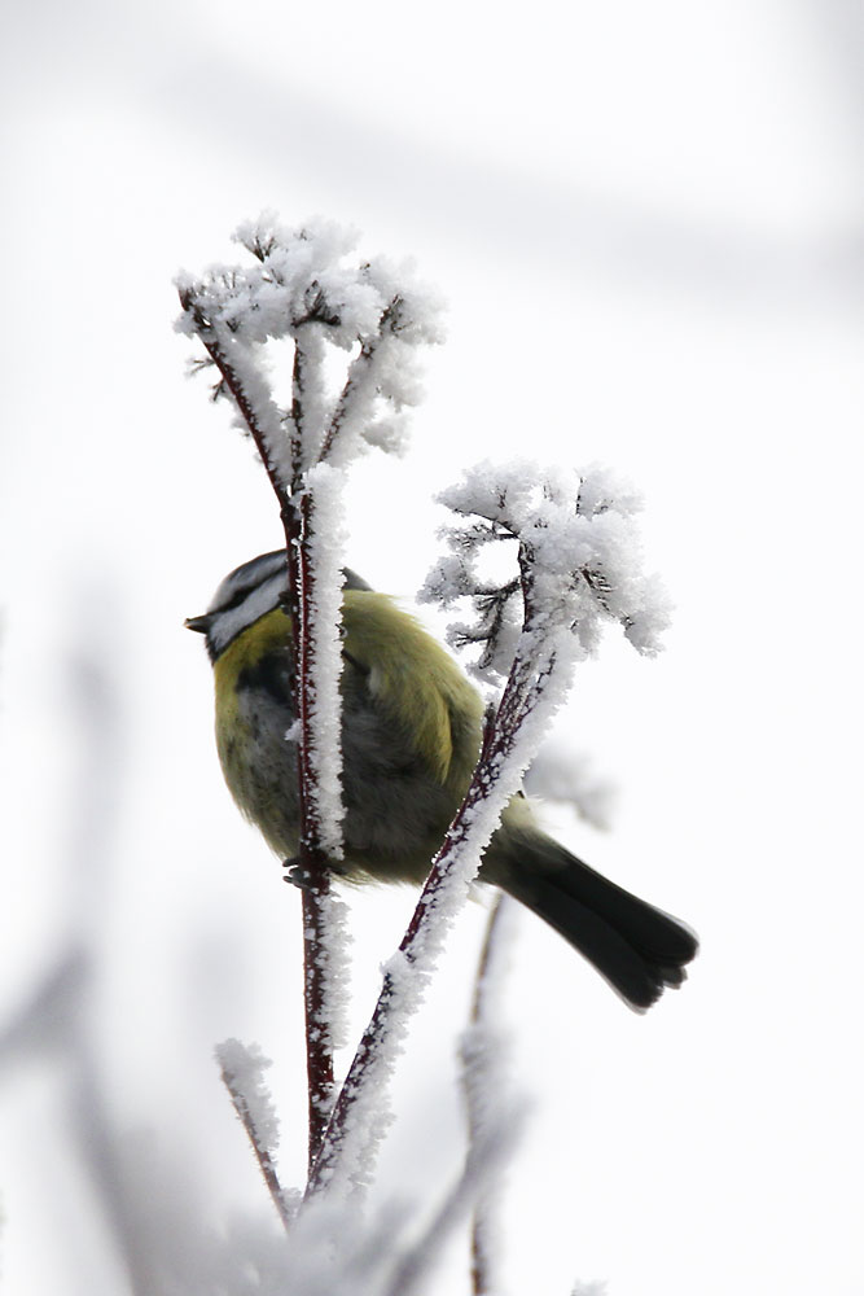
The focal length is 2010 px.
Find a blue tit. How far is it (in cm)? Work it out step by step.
Location: (408, 771)
Edge pixels: (206, 612), (676, 985)
Span in the image = sqrt((676 - 206)**2 + (985 - 612)**2) = 600 px
Physical span ~ 10.6 cm
Depth = focal length * physical span / span in the image = 2010 * 10.6 / 600 = 35.5 cm
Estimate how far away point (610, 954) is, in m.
0.37
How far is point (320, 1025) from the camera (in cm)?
16.8
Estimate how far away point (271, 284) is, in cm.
17.2
